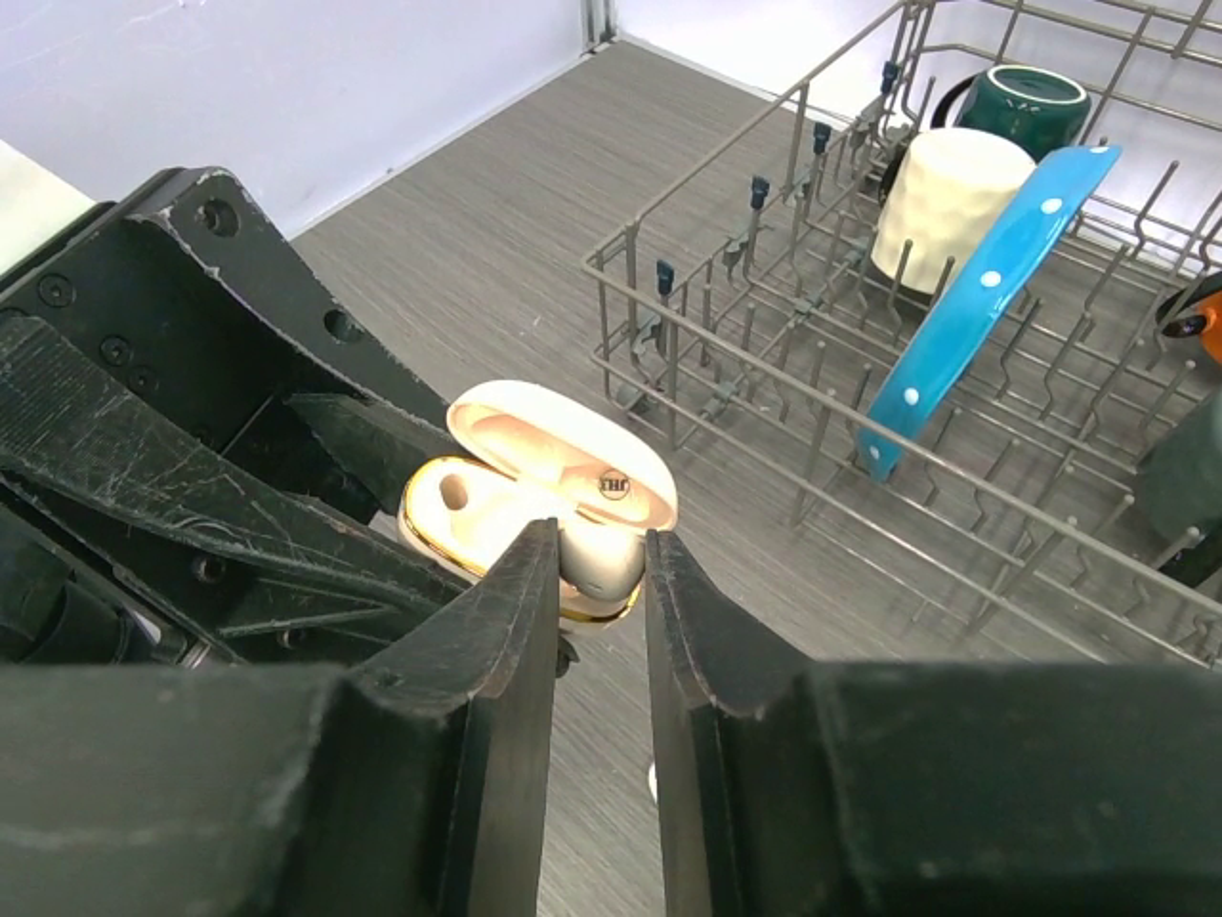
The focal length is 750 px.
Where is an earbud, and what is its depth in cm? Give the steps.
Position in the image: (600, 554)
Edges: (593, 596), (606, 526)
Apparent size = √((606 - 593)² + (596 - 526)²) = 71 px
Physical size ≈ 1.4 cm
Distance from the camera = focal length × physical size / apparent size = 750 × 1.4 / 71 = 14.8 cm
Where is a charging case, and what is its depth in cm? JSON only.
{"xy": [562, 463], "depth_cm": 16.1}
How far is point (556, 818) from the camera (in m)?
0.389
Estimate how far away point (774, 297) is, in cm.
58.2
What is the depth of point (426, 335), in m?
0.588
